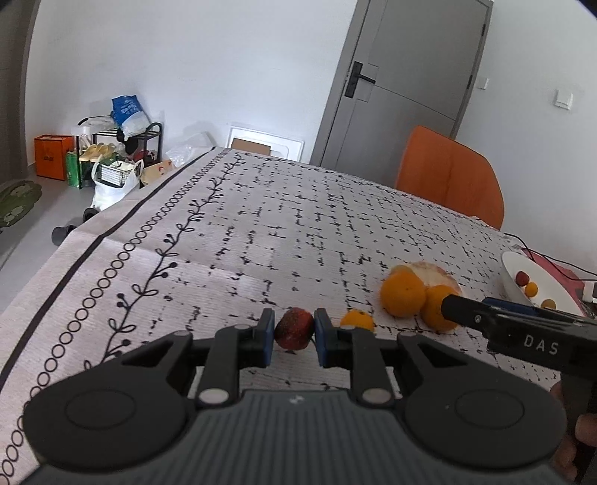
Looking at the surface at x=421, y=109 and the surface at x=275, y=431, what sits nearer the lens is the surface at x=275, y=431.
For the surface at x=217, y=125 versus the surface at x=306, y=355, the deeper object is the surface at x=217, y=125.
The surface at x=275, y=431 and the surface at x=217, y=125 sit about 179 centimeters from each other.
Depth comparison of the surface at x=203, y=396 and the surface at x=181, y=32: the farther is the surface at x=181, y=32.
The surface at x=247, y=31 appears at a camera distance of 124 centimeters.
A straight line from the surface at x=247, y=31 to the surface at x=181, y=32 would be 43 centimeters long.
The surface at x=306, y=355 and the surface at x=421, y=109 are 179 centimeters apart.
